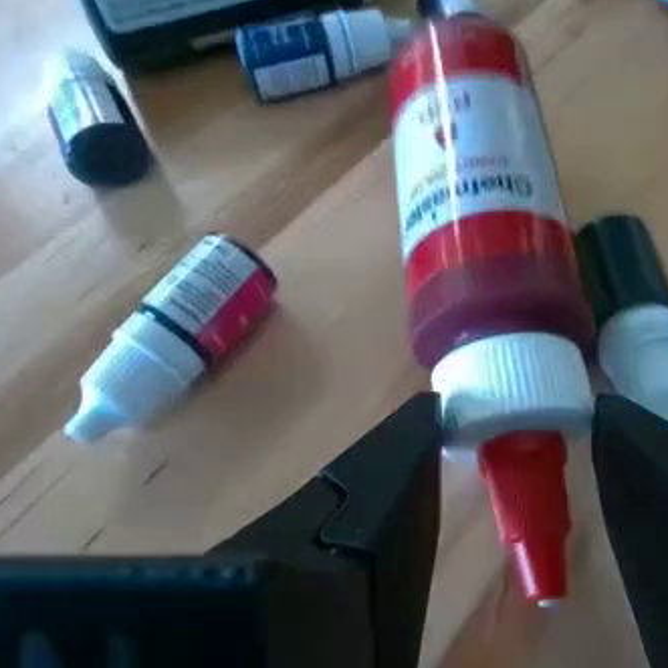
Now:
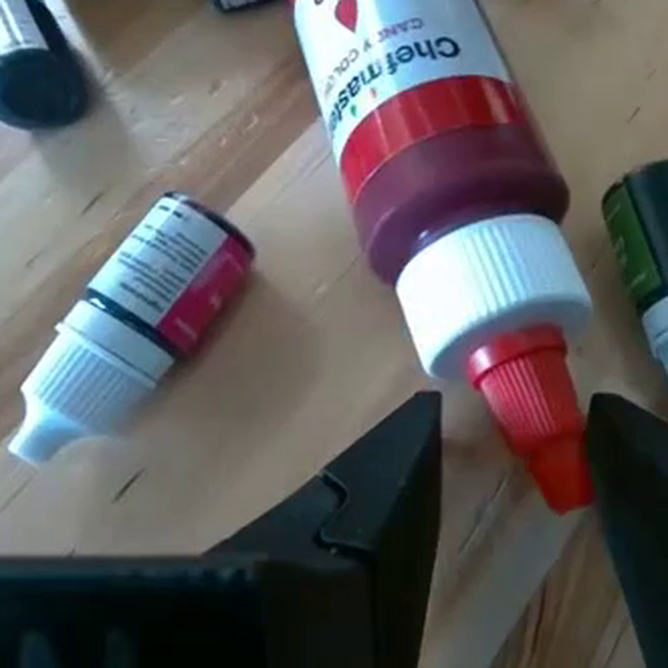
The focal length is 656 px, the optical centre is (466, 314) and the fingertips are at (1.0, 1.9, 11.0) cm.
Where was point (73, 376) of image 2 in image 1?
[124, 371]
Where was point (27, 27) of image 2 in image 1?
[107, 107]
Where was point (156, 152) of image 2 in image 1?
[198, 207]
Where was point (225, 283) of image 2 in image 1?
[251, 307]
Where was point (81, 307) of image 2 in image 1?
[135, 317]
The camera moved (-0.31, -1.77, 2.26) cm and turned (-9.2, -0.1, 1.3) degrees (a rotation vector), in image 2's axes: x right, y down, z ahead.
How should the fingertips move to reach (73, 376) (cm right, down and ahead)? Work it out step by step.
Same point in image 1: (124, 371)
Lens distortion: small
Corrected for the turn = (124, 371) rotated by (9.2, 0.1, -1.3) degrees = (126, 273)
Disparity in y = 273 − 376 = -103 px
Pixels from centre = 273 − 314 = -41 px
Depth = (focal length × move down − pixels from centre × move ahead) / disparity = (656 × (-1.77) − (-41) × 2.26) / (-103) = (-1161.12 − (-92.66)) / (-103) = -1068.46 / (-103) = 10.4 cm
Right of the camera = (x − centre x) × depth / focal length = (73 − 466) × 10.4 / 656 = -6.2 cm
Down from the camera = (y − centre y) × depth / focal length = (376 − 314) × 10.4 / 656 = 1.0 cm
Offset = (right, down, depth) − fingertips = (-6.2, 1.0, 10.4) − (1.0, 1.9, 11.0) = (-7.2, -0.9, -0.6) cm
Between the fingers? no
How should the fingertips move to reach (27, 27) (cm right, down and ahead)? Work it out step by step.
Same point in image 1: (107, 107)
Lens distortion: small
Corrected for the turn = (107, 107) rotated by (9.2, 0.1, -1.3) degrees = (79, -7)
Disparity in x = 79 − 27 = 52 px
Pixels from centre = 79 − 466 = -387 px
Depth = (focal length × move right − pixels from centre × move ahead) / disparity = (656 × (-0.31) − (-387) × 2.26) / 52 = (-203.36 − (-874.62)) / 52 = 671.26 / 52 = 12.9 cm
Right of the camera ≈ -8.8 cm
Down from the camera ≈ -5.7 cm
Offset = (right, down, depth) − fingertips = (-8.8, -5.7, 12.9) − (1.0, 1.9, 11.0) = (-9.8, -7.6, 1.9) cm
Between the fingers? no
